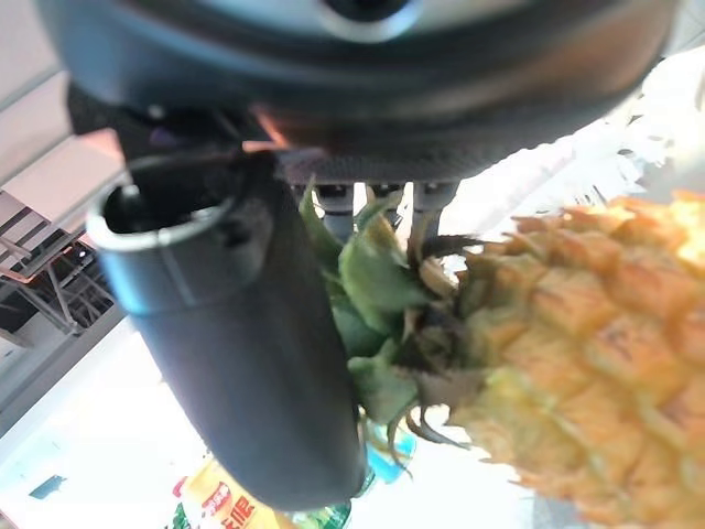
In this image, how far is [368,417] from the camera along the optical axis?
0.318ft

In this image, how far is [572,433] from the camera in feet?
0.243

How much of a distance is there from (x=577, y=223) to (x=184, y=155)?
0.297 feet

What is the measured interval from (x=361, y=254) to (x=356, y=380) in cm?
3.6

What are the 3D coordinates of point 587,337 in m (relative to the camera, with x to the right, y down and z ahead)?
(0.051, 0.014, 0.071)

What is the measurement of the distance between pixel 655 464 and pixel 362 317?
0.071m

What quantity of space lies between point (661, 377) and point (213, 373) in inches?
3.51

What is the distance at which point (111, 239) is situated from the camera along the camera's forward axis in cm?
5.4

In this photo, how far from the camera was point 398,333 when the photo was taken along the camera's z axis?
0.309ft

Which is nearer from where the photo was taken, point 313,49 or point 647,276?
point 313,49

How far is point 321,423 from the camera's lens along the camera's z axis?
0.083 metres

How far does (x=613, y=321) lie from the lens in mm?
70

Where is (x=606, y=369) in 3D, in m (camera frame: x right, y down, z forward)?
(0.054, 0.020, 0.070)

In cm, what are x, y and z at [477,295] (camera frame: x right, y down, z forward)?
(3.4, 0.6, 8.7)

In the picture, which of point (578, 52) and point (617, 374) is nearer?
point (578, 52)

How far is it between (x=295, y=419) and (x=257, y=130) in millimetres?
63

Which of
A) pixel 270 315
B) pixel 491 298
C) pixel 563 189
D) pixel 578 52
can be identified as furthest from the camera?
pixel 563 189

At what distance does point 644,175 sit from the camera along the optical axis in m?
0.387

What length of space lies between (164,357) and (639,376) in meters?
0.095

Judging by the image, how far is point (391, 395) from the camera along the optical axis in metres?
0.094

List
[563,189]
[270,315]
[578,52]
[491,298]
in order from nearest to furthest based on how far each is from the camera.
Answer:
1. [578,52]
2. [270,315]
3. [491,298]
4. [563,189]

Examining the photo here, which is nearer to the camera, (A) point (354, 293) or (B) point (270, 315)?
(B) point (270, 315)

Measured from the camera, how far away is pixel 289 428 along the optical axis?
80 millimetres
